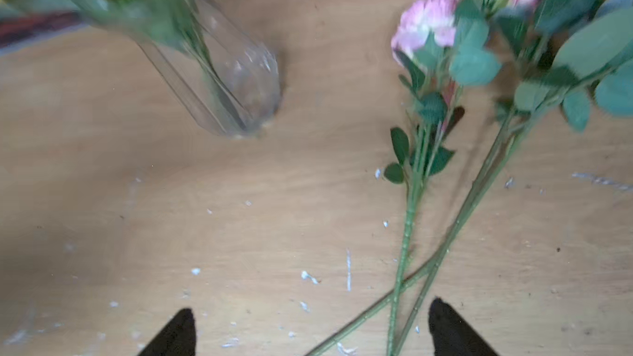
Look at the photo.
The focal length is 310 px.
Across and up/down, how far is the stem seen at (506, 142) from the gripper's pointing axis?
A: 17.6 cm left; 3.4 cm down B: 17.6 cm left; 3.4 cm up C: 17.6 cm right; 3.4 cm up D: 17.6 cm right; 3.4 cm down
D
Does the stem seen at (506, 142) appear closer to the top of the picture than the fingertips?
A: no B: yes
B
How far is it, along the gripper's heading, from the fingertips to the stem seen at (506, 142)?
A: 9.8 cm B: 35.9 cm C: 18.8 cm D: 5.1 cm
C
